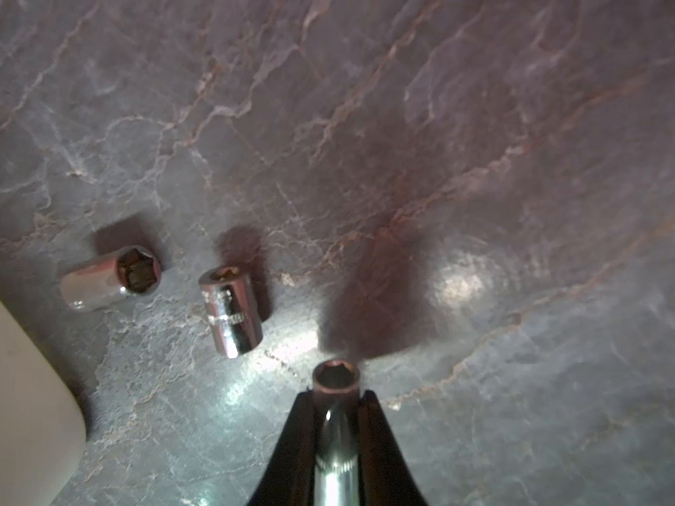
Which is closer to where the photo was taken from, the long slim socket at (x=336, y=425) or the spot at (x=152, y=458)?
the long slim socket at (x=336, y=425)
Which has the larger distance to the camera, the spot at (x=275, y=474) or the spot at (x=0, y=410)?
the spot at (x=0, y=410)
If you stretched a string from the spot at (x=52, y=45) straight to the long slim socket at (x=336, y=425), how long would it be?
roughly 0.137 m
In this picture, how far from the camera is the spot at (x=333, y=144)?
roughly 0.086 m
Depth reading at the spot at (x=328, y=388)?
roughly 0.083 m
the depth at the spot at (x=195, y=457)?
roughly 0.140 m
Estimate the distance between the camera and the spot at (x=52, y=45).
roughly 0.085 m
